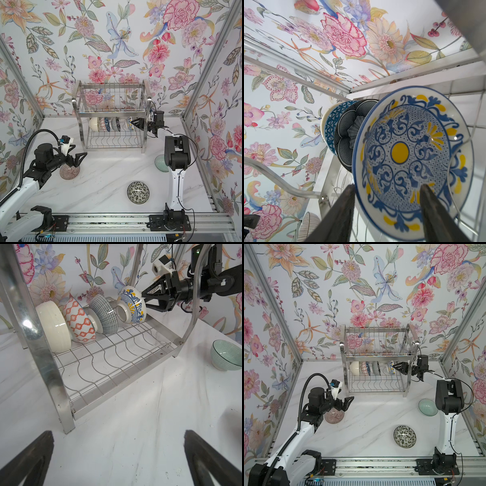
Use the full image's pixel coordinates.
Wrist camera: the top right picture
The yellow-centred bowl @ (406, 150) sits one hundred thirty-seven millimetres from the camera.
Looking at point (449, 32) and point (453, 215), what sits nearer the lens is point (453, 215).
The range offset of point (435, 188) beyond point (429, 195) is fifty-four millimetres.
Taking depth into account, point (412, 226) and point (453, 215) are forty-three millimetres apart.
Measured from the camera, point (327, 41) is four hundred thirty-four millimetres away.
